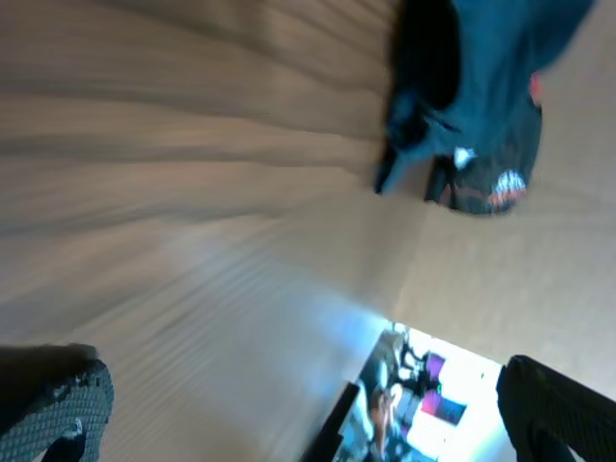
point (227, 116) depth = 10.9 centimeters
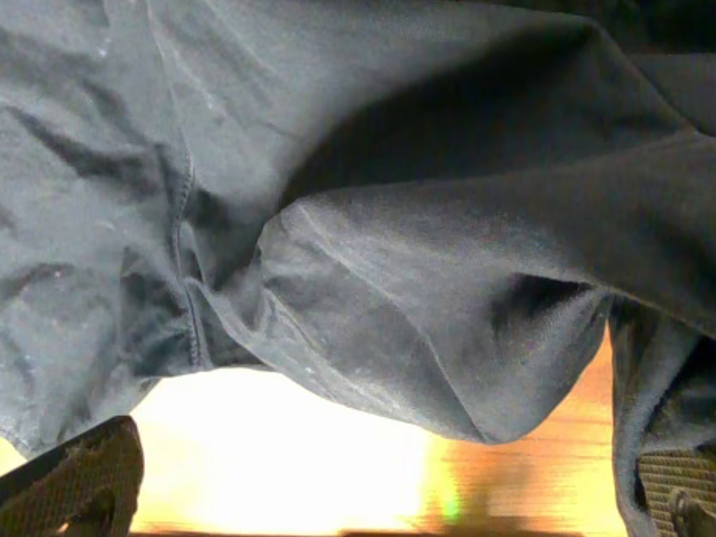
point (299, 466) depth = 36.4 centimeters
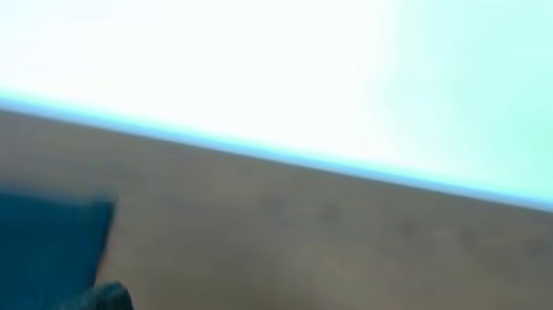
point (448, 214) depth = 68.4 centimeters
